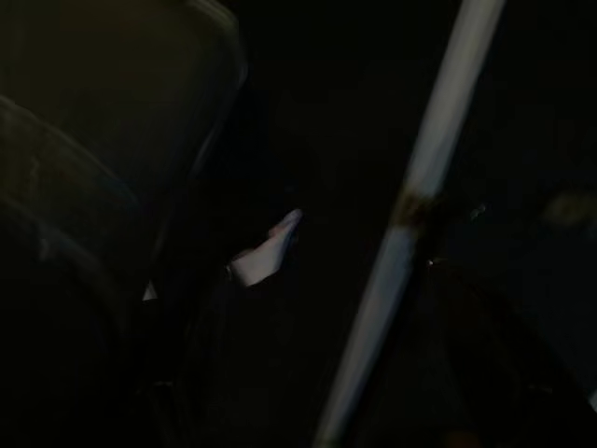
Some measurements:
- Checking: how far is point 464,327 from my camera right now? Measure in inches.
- roughly 3.4 in
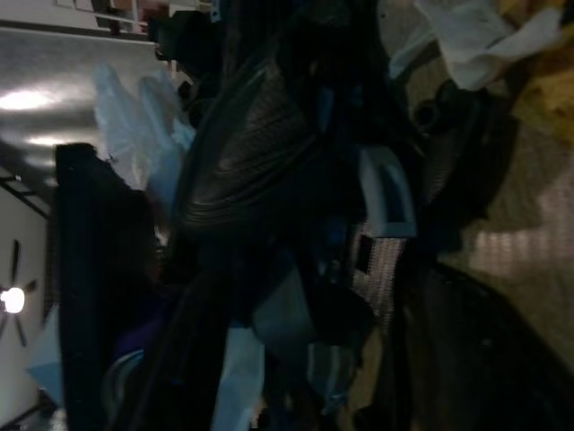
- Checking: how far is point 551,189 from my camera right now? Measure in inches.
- roughly 3.3 in
